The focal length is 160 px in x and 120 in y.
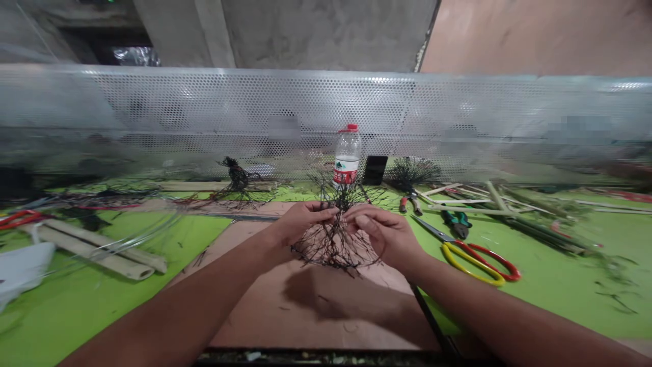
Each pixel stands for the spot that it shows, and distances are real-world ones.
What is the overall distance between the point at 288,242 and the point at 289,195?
1.144 ft

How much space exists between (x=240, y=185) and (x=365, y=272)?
0.526 meters

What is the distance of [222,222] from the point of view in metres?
0.450

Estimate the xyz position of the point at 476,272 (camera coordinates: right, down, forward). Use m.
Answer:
(0.293, 0.224, 0.306)

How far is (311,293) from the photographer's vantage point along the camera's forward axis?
269mm

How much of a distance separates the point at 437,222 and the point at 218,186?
2.598 ft

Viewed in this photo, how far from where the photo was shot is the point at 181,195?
612mm

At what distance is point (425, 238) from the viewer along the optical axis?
0.390 metres

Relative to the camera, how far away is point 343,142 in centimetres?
55.6

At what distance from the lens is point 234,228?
0.431 metres

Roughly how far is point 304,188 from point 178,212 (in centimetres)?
42.8

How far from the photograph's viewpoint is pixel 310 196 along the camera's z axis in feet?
2.010

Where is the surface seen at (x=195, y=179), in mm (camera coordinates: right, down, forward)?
(-613, -31, 758)

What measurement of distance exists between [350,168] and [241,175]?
1.316 feet

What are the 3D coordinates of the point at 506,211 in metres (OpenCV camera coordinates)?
(0.559, 0.110, 0.489)

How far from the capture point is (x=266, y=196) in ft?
1.944

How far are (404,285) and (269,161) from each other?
3.621ft

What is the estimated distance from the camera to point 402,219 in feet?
0.769
